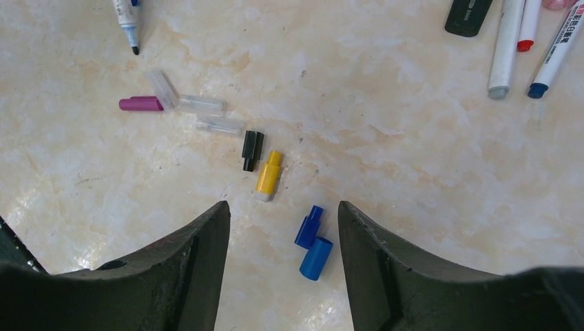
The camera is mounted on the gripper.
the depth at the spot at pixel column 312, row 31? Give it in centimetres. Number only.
25
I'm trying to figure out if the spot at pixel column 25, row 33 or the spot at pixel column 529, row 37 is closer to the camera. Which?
spot at pixel column 529, row 37
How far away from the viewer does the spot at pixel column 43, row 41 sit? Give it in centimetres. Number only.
31
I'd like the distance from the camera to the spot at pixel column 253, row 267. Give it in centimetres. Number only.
25
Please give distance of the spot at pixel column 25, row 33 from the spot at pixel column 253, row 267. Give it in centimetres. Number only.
34
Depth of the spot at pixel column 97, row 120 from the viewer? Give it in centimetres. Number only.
29
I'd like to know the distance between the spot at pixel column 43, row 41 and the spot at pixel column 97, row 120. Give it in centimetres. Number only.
11
